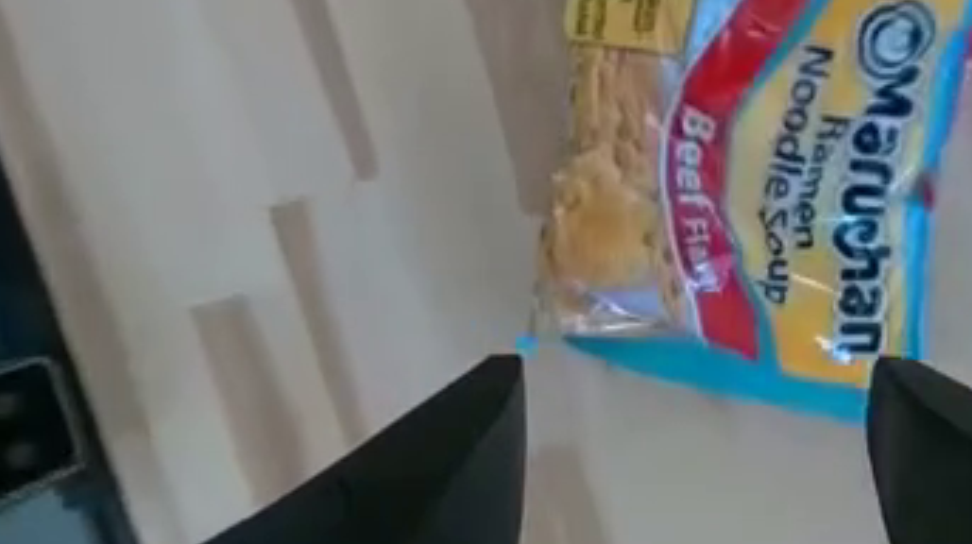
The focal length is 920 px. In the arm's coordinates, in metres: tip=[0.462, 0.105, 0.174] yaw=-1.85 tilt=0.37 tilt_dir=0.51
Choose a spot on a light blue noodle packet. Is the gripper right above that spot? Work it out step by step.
Light blue noodle packet: at (777, 250)
Spot straight below the gripper: (796, 264)
Error right in the picture ≈ -0.004 m
Error up in the picture ≈ 0.004 m
Picture right, in the arm's axes = (cos(yaw), sin(yaw)) = (cos(-1.85), sin(-1.85)) = (-0.276, -0.961)
Picture up, in the arm's axes = (-sin(yaw), cos(yaw)) = (0.961, -0.276)
Move = error right × picture right + error up × picture up = -0.004 × (-0.276, -0.961) + 0.004 × (0.961, -0.276) = (0.005, 0.003) m
New position = tip + move = (0.462, 0.105) + (0.005, 0.003) = (0.467, 0.108) m
Length of the move = √(0.005² + 0.003²) = 0.006 m
Lined up (within 0.02 m)? 0.006 < 0.02, so yes
